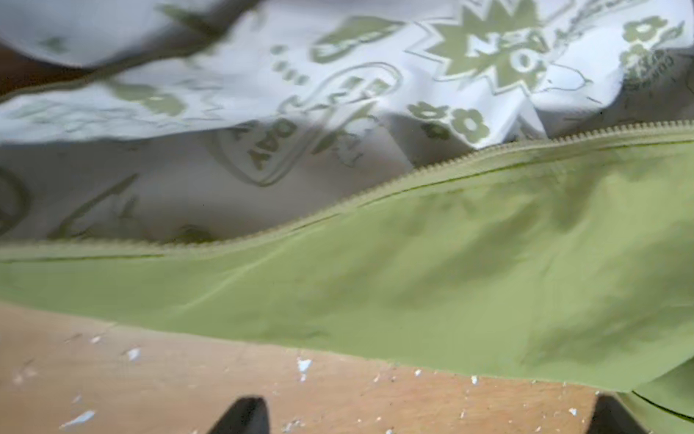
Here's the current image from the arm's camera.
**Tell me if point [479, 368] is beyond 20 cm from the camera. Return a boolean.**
true

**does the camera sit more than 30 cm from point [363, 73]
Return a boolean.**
false

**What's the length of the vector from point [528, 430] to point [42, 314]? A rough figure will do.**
About 29 cm.

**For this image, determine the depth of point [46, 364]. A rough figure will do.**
The depth is 21 cm.

